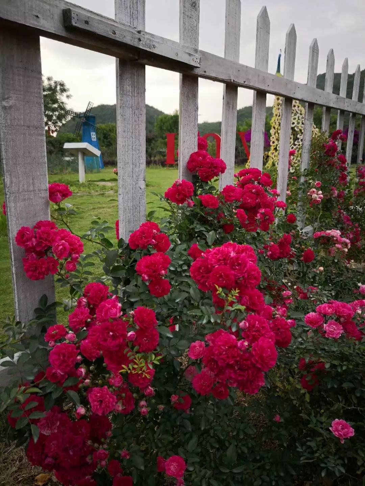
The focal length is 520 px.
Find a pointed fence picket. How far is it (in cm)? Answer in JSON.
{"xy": [286, 114], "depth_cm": 261.0}
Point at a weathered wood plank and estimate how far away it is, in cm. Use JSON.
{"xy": [307, 123], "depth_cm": 283.7}
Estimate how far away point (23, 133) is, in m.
1.598
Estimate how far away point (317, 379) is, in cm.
155.8
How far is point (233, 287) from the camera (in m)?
1.407
